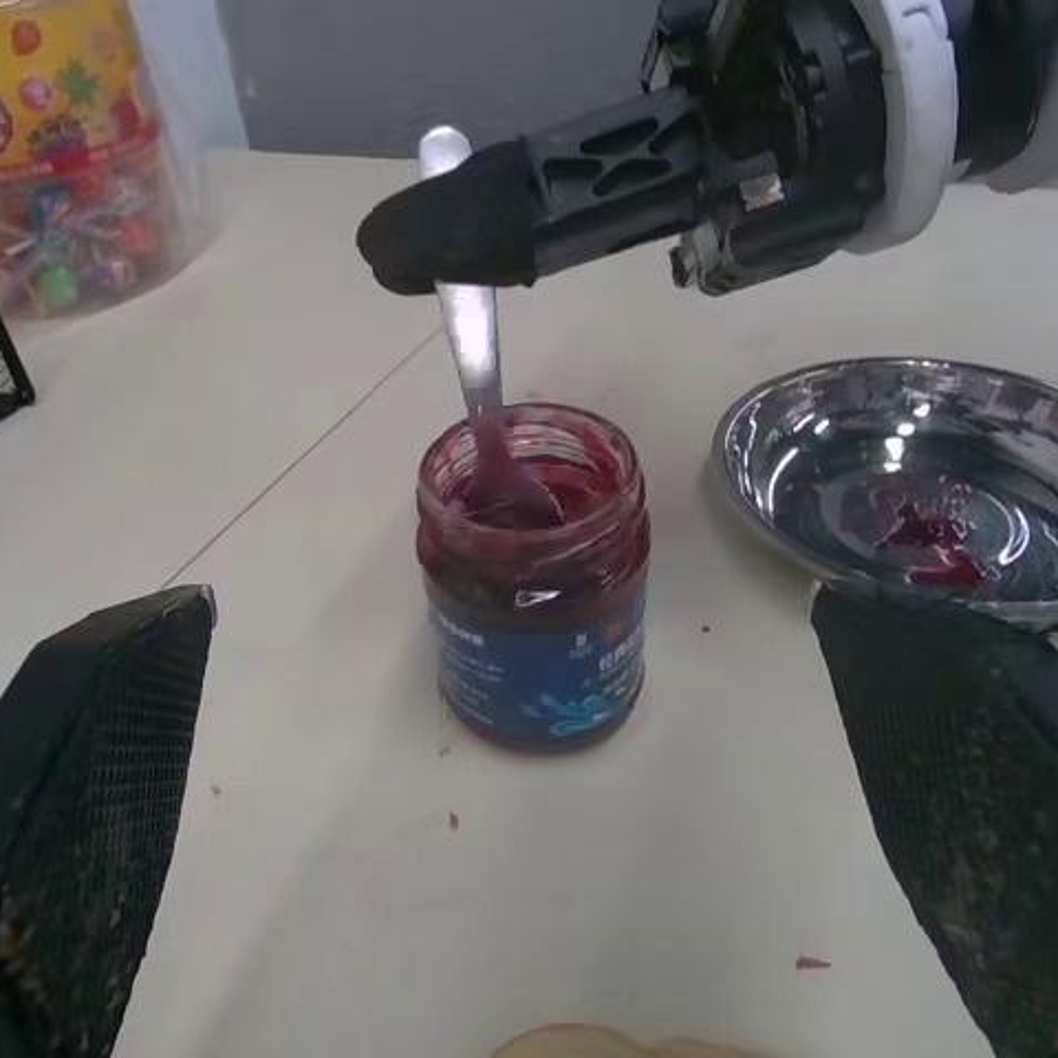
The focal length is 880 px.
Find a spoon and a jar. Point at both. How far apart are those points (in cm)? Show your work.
Spoon: pixel (503, 486), depth ≈ 21.1 cm
Jar: pixel (534, 607), depth ≈ 19.9 cm
Difference across the image ≈ 2.9 cm
Depth difference = 21.1 - 19.9 = 1.2 cm
Straight-line distance = sqrt(difference across the image^2 + depth difference^2) = sqrt(2.9^2 + 1.2^2) = 3.1 cm
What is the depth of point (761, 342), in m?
0.396
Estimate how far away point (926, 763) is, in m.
0.078
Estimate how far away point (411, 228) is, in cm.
18.2
